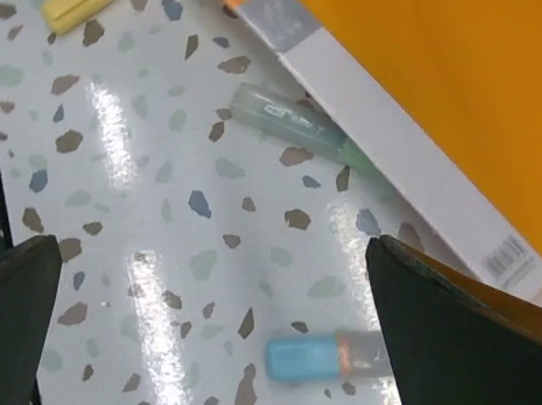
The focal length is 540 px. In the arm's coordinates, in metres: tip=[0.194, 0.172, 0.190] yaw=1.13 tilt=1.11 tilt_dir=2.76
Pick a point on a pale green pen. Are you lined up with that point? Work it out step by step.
Pale green pen: pixel (292, 119)
Going straight down, the gripper lands at: (248, 280)
Offset right in the image ~ 0.029 m
Offset up in the image ~ 0.096 m
Image right, in the arm's axes = (cos(yaw), sin(yaw)) = (cos(1.13), sin(1.13)) = (0.427, 0.904)
Image up, in the arm's axes = (-sin(yaw), cos(yaw)) = (-0.904, 0.427)
Move = offset right * image right + offset up * image up = 0.029 * (0.427, 0.904) + 0.096 * (-0.904, 0.427) = (-0.074, 0.067) m
New position = tip + move = (0.194, 0.172) + (-0.074, 0.067) = (0.120, 0.239) m
Length of the move = sqrt((-0.074)**2 + 0.067**2) = 0.100 m
Lined up (within 0.02 m)? 0.100 >= 0.02, so no
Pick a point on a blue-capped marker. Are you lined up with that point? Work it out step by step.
Blue-capped marker: pixel (322, 356)
Going straight down, the gripper lands at: (248, 280)
Offset right in the image ~ 0.041 m
Offset up in the image ~ -0.043 m
Image right, in the arm's axes = (cos(yaw), sin(yaw)) = (cos(1.13), sin(1.13)) = (0.427, 0.904)
Image up, in the arm's axes = (-sin(yaw), cos(yaw)) = (-0.904, 0.427)
Move = offset right * image right + offset up * image up = 0.041 * (0.427, 0.904) + (-0.043) * (-0.904, 0.427) = (0.056, 0.019) m
New position = tip + move = (0.194, 0.172) + (0.056, 0.019) = (0.250, 0.191) m
Length of the move = sqrt(0.056**2 + 0.019**2) = 0.059 m
Lined up (within 0.02 m)? 0.059 >= 0.02, so no
